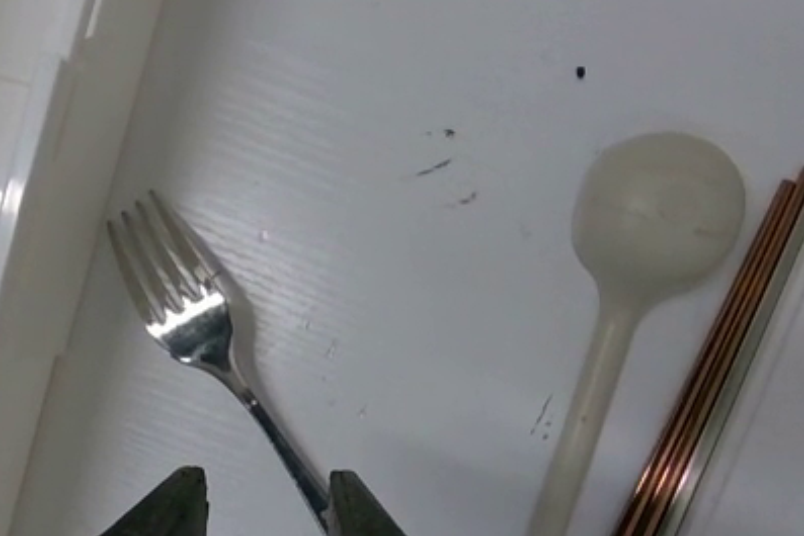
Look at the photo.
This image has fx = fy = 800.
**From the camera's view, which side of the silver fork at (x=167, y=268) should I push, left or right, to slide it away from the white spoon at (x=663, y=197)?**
Right.

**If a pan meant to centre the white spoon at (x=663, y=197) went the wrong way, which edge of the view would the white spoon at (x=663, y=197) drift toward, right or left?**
Right.

